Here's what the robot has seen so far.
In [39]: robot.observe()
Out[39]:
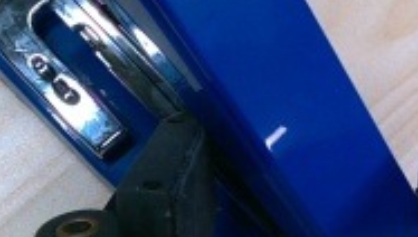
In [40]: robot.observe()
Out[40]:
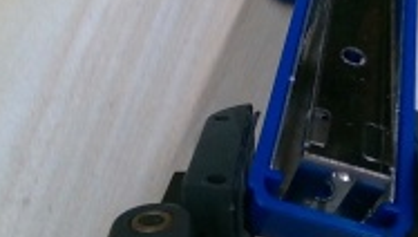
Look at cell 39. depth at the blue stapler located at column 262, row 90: 0.079m
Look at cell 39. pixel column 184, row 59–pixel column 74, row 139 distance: 0.048m
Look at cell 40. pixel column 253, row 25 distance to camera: 0.150m
